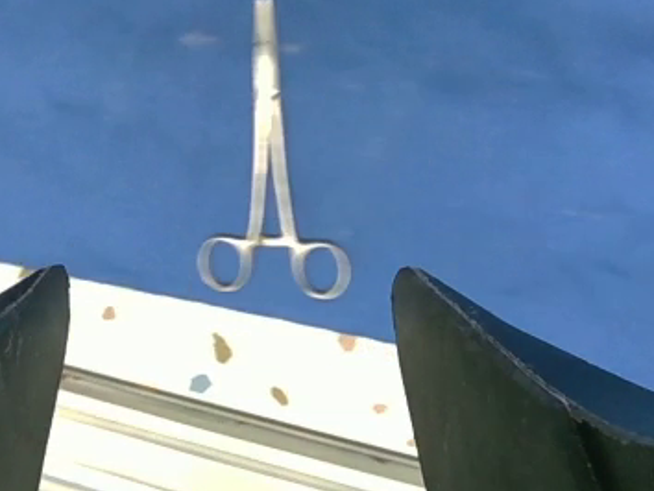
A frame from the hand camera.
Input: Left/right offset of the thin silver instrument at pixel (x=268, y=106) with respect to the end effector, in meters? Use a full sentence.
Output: In the left-right direction, the thin silver instrument at pixel (x=268, y=106) is displaced from the claw by 0.016 m right.
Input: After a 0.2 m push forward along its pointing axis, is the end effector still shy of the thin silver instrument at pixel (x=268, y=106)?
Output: no
